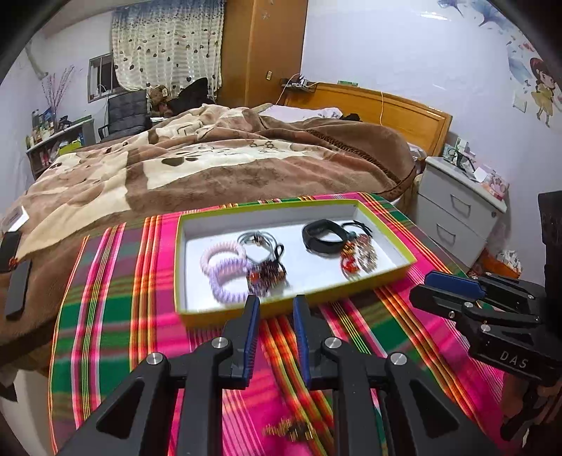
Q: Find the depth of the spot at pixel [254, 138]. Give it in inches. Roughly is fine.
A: I'd say 37 inches.
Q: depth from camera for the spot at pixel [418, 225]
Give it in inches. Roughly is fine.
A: Estimated at 32 inches.
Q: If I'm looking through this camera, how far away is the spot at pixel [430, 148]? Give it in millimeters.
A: The depth is 893 millimeters.
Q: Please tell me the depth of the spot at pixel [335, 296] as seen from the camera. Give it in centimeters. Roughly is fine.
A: 22 centimeters or so.
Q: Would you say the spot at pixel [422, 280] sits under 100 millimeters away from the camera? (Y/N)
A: N
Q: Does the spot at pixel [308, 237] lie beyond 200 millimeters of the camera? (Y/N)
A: Y
